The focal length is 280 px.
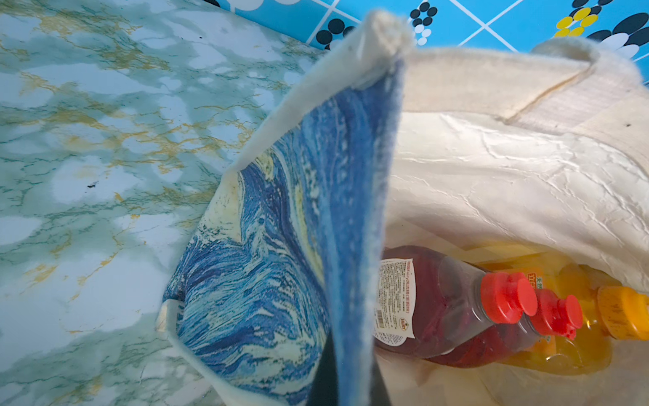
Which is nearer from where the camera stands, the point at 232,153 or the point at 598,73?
the point at 598,73

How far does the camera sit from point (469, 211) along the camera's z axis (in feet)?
0.863

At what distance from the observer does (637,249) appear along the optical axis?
201 mm

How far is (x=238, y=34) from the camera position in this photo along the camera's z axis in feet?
1.209

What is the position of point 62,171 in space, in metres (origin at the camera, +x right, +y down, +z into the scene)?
(-0.223, -0.027, 0.254)

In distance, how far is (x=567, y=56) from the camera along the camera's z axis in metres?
0.087

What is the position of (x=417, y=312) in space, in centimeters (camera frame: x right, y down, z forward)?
(7.9, 8.5, 24.1)

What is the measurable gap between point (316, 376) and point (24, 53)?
0.364 meters

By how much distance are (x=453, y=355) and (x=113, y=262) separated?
12.43 inches

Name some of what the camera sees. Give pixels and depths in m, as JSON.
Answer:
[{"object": "orange pump bottle", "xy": [624, 310], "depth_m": 0.212}]

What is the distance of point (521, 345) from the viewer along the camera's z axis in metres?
0.226

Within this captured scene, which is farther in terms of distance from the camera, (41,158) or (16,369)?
(41,158)

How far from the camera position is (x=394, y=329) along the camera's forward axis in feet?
0.852

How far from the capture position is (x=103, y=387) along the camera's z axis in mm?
237

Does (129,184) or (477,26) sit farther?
(477,26)

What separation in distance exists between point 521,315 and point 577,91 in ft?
0.504

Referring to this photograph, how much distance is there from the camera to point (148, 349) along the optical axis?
254 millimetres

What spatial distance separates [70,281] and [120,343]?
0.196 feet
